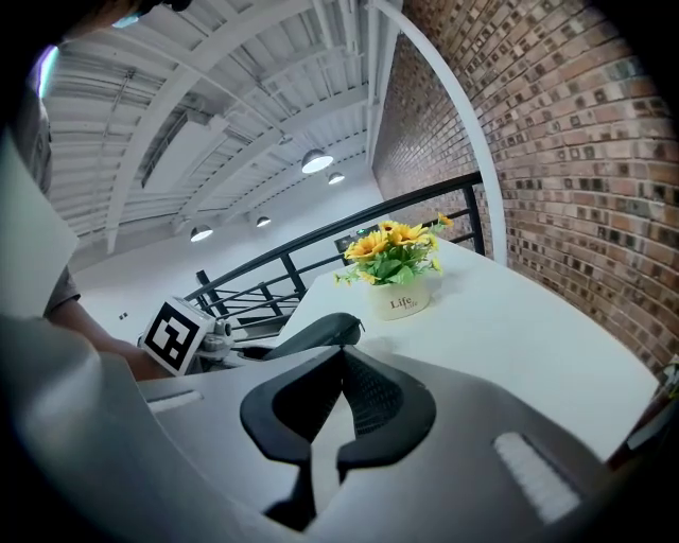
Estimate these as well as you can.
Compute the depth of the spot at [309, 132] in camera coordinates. 2.81 meters
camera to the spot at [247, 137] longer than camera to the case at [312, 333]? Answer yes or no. yes
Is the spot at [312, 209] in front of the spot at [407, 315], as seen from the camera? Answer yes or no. no
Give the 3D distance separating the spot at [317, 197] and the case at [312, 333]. 5.80 meters
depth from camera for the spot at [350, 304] 0.43 meters
